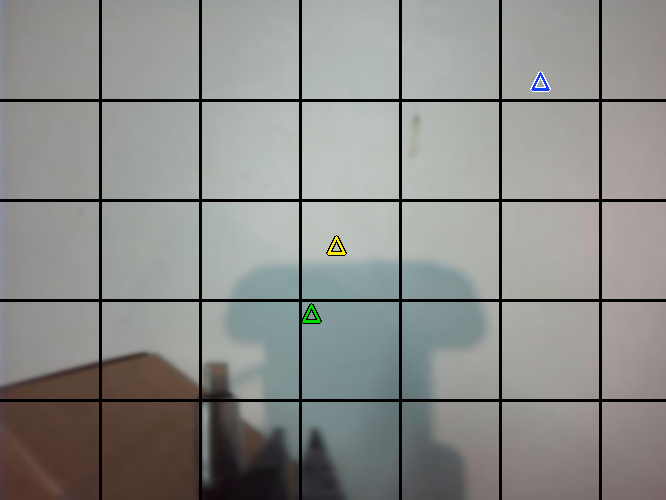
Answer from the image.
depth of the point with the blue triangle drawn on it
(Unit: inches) 5.6 in
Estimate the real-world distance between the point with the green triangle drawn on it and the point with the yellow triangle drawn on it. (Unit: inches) 1.0 in
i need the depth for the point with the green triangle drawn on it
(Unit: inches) 6.4 in
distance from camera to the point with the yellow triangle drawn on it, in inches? 6.3 in
